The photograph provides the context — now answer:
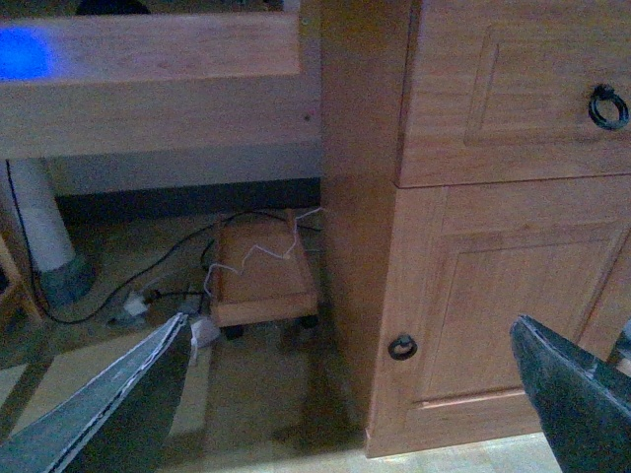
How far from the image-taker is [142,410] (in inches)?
3.06

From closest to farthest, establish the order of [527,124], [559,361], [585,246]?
[559,361]
[527,124]
[585,246]

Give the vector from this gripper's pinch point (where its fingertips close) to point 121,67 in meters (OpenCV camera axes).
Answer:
(-0.151, -0.151, 0.187)

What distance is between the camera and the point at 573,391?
0.262 ft

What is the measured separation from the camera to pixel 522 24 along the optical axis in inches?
13.58

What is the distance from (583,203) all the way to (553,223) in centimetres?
3.8

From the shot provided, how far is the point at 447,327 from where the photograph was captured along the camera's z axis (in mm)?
540

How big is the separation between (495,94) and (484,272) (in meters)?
0.222

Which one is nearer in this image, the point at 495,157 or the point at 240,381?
the point at 495,157

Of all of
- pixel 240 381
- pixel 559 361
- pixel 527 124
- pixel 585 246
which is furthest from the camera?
pixel 240 381

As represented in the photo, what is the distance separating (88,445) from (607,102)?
0.493 meters

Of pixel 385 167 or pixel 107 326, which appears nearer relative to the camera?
pixel 385 167

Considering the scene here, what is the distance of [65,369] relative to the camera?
101.5cm

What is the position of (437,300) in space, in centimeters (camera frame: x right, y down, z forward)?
(15.7, 7.6, 50.9)

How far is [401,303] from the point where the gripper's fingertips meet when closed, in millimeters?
421

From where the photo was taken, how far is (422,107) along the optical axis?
366 millimetres

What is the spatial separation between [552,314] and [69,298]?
125.9 centimetres

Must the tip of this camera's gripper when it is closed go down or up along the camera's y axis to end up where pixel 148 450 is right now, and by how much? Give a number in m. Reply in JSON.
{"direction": "down", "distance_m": 0.021}

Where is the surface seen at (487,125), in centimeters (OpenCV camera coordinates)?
(16.9, -11.4, 38.4)

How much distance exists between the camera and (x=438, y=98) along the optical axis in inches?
14.35

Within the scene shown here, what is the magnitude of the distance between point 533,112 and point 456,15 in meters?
0.126

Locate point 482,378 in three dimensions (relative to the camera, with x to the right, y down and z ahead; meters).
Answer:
(0.261, 0.216, 0.611)

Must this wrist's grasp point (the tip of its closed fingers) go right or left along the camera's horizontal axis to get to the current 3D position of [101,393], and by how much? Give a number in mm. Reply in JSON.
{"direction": "left", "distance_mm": 47}

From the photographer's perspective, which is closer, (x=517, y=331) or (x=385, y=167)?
(x=517, y=331)

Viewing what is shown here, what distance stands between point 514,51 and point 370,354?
1.401 feet

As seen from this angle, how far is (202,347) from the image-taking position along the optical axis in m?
1.030

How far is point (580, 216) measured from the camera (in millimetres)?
465
